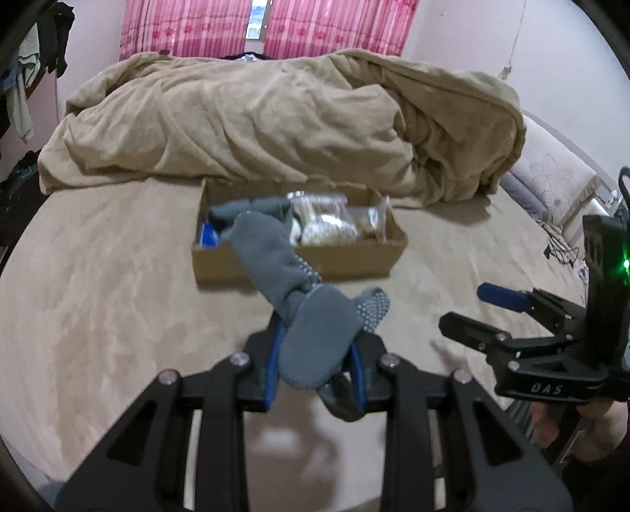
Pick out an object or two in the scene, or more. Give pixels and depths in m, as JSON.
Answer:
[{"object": "bed", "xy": [118, 276], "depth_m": 0.229}, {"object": "cardboard box", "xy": [351, 261], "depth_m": 0.285}]

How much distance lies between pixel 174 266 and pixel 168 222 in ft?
0.295

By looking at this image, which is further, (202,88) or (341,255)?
(202,88)

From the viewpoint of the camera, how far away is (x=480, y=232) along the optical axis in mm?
518

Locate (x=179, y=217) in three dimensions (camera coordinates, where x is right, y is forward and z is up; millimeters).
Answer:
(-202, 324, 58)

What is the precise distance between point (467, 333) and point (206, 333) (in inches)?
9.01

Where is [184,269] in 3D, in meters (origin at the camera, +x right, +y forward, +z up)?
(-0.157, 0.266, -0.017)

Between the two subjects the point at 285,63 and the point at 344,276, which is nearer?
the point at 344,276

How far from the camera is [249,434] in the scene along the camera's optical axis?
0.544 feet

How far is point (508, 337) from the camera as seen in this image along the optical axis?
0.105 metres

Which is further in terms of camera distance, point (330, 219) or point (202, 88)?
point (202, 88)

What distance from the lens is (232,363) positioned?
0.074m

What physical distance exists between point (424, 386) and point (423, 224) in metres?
0.457

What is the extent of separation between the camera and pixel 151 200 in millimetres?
334

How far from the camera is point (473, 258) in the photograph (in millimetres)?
422

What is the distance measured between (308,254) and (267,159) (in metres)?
0.210

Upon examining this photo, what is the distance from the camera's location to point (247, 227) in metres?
0.113

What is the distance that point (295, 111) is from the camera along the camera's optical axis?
1.182 ft
